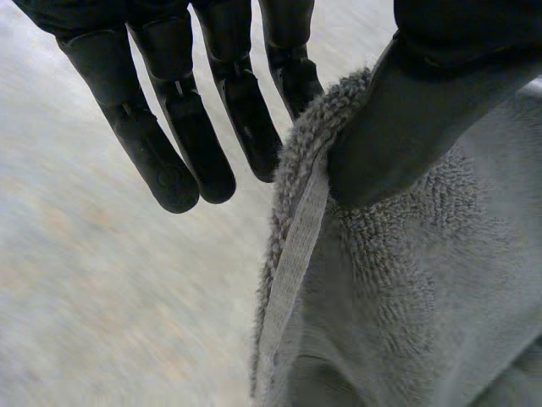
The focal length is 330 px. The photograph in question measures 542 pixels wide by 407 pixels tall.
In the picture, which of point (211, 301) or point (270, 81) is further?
point (270, 81)

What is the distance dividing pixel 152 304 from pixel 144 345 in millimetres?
60

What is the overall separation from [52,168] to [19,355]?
0.28m

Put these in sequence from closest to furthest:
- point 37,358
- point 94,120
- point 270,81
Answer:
point 37,358 → point 94,120 → point 270,81

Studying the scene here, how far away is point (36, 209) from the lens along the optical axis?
0.51 metres

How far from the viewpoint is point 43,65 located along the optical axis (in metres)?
0.57

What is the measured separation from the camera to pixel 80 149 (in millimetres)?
548

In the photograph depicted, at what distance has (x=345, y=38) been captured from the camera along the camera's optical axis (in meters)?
0.76

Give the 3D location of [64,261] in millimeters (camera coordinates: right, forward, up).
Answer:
(-315, 501, -84)

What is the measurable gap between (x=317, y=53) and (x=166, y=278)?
0.56 m

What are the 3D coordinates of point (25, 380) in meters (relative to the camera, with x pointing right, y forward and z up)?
(-0.338, 0.454, -0.239)

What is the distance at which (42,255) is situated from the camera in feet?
1.63

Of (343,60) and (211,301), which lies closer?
(211,301)

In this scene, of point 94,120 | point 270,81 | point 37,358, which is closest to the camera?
point 37,358

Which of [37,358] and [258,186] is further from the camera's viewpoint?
[258,186]

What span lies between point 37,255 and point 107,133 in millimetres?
222

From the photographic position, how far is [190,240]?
21.90 inches

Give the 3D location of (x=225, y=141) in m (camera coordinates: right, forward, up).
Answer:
(-0.086, 0.617, 0.121)

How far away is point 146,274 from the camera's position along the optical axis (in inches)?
20.69

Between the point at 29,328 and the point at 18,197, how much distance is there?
19.6 centimetres

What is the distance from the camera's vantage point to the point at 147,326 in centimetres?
50.7

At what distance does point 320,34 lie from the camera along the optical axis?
0.74m

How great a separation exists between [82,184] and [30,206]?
80 mm
